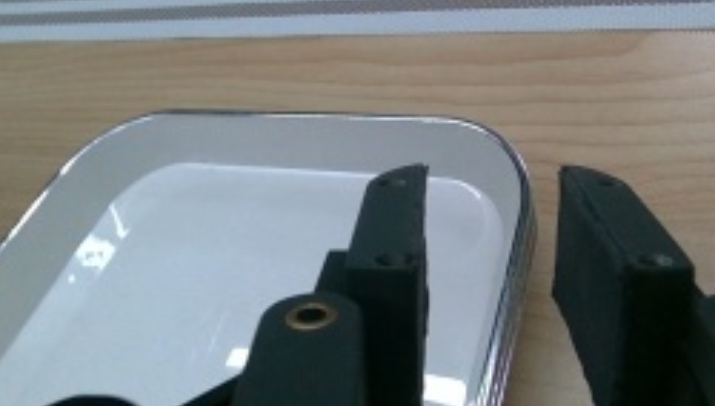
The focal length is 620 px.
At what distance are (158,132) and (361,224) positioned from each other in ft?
0.49

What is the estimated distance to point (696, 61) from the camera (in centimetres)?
19.1

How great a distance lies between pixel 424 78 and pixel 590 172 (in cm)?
14.2

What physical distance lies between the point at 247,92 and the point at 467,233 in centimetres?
12.8

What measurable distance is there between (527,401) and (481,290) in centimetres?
3.0

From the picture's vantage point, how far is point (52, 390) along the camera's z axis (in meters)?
0.19

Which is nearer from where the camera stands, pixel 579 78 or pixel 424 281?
pixel 424 281

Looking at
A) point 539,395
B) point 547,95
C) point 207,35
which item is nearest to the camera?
point 539,395

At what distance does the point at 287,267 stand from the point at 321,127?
0.04 m

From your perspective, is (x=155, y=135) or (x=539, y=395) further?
(x=155, y=135)

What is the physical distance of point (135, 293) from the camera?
0.20 meters

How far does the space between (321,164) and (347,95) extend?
47 mm

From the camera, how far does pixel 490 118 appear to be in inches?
8.12

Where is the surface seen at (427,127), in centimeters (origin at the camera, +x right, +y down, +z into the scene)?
(2.0, -2.1, 17.1)

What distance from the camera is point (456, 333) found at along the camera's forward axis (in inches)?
6.22

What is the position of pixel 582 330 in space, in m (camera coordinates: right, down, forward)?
(0.032, 0.018, 0.086)

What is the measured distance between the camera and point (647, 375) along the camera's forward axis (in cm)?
7.3

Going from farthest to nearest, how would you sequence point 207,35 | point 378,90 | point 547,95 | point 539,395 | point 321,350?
point 207,35
point 378,90
point 547,95
point 539,395
point 321,350

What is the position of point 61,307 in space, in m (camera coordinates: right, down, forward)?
(-0.090, 0.032, 0.207)

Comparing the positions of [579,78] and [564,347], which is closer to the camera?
[564,347]

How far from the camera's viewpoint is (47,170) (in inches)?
10.71

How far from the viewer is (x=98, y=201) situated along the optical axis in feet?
0.72

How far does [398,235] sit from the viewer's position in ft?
0.27
